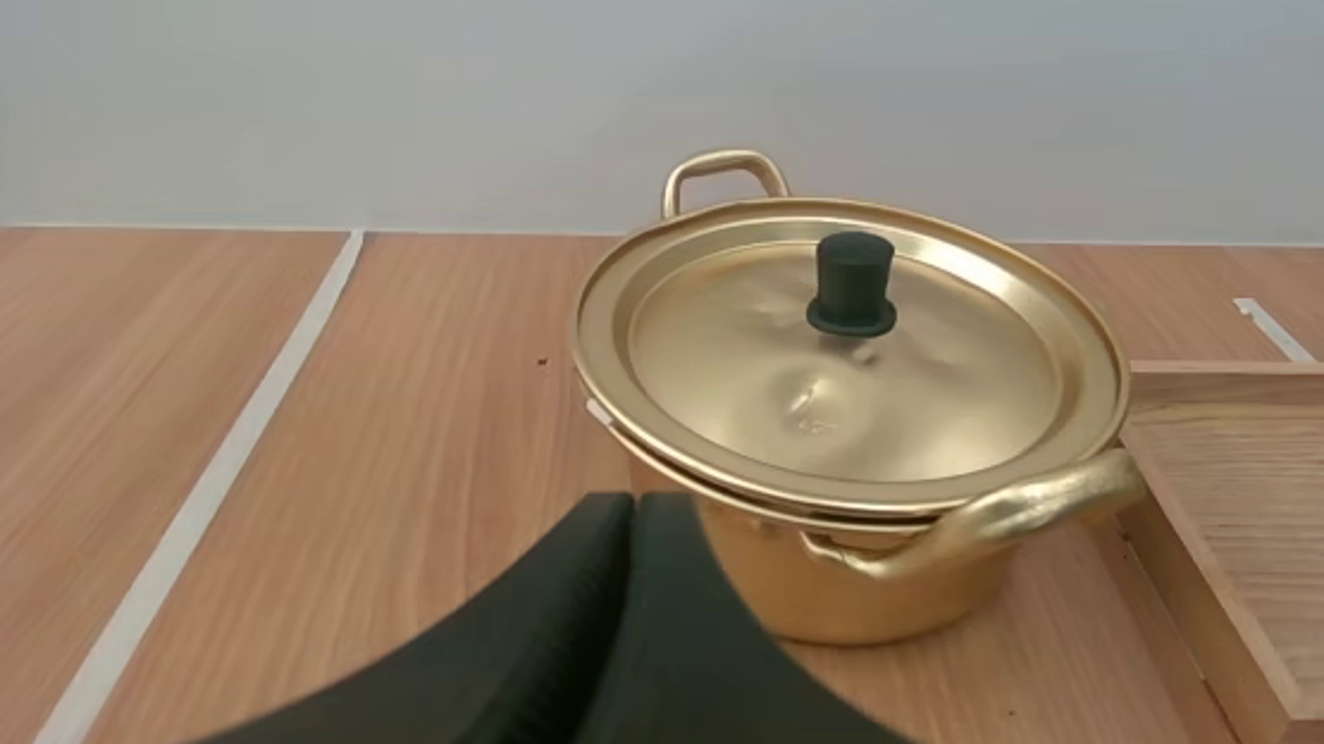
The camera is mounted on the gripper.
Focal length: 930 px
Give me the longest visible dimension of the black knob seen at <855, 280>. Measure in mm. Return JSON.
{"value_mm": 32}

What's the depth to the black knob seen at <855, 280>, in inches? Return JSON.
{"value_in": 10.8}

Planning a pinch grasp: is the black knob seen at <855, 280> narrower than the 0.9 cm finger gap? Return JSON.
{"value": false}

